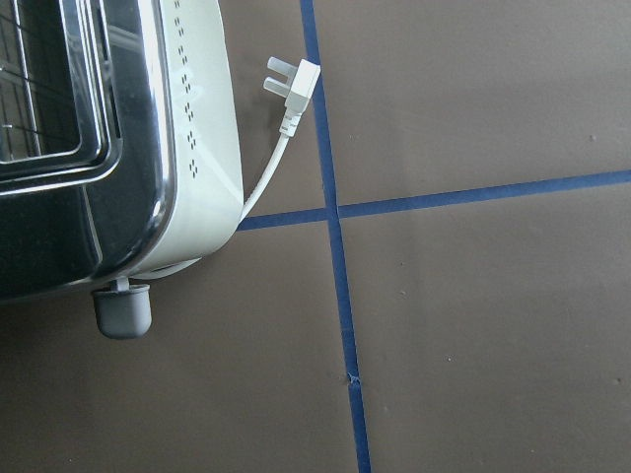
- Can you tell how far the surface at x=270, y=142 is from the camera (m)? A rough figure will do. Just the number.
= 0.36
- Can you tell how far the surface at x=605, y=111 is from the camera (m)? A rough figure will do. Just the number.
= 0.35
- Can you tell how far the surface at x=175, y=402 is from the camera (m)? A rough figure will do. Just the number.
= 0.37
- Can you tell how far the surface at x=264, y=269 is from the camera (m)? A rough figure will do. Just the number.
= 0.36
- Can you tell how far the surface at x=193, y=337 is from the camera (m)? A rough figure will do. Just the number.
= 0.37
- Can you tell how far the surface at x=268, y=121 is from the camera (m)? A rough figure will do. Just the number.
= 0.36
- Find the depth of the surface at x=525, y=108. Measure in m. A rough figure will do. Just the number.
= 0.36
